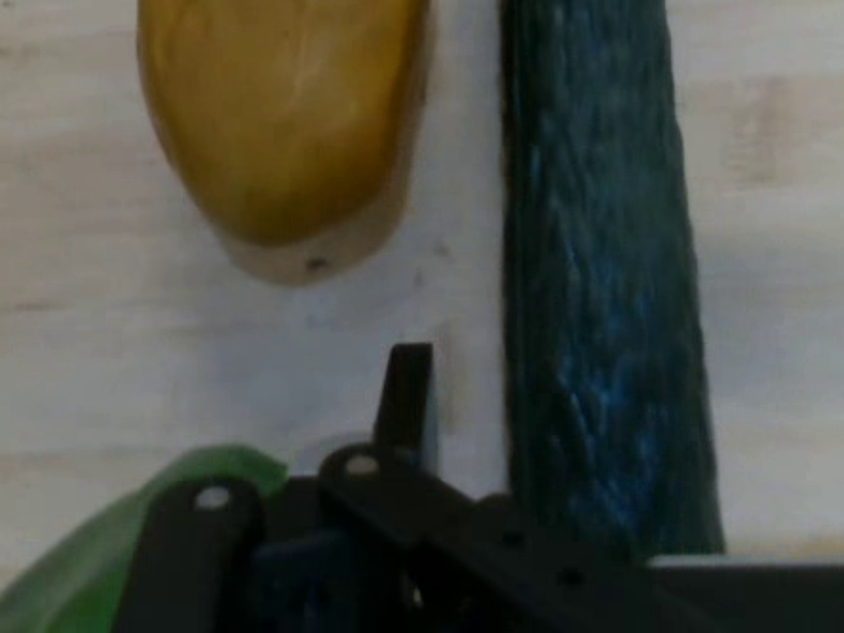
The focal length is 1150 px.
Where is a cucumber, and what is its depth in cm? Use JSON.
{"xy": [597, 158], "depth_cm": 21.0}
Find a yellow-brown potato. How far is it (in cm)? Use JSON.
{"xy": [286, 6], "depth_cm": 20.4}
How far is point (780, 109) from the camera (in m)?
0.242
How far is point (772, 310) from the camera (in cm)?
23.4
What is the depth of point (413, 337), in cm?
24.5
